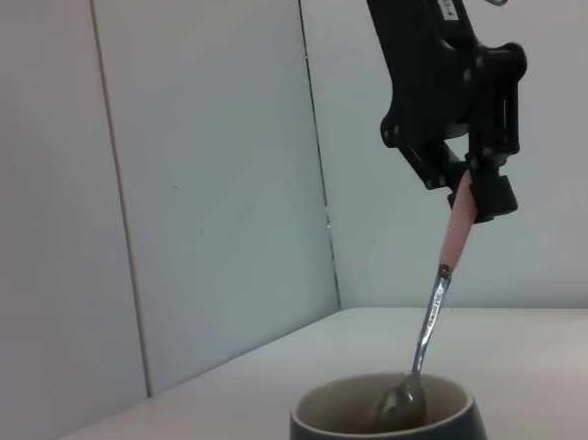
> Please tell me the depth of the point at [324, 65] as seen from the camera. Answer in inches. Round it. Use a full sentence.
Looking through the camera, the point at [324, 65] is about 36 in away.
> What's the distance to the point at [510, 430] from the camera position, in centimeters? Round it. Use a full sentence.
The distance between the lens and the point at [510, 430] is 43 cm.
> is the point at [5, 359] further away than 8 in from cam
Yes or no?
yes
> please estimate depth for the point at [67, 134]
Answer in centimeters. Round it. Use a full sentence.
The distance between the lens and the point at [67, 134] is 57 cm.
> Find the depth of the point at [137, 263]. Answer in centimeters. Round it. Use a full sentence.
The z-distance from the camera to the point at [137, 263] is 63 cm.
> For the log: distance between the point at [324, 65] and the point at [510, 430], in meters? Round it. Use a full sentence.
In the real scene, the point at [324, 65] and the point at [510, 430] are separated by 0.61 m, point to point.
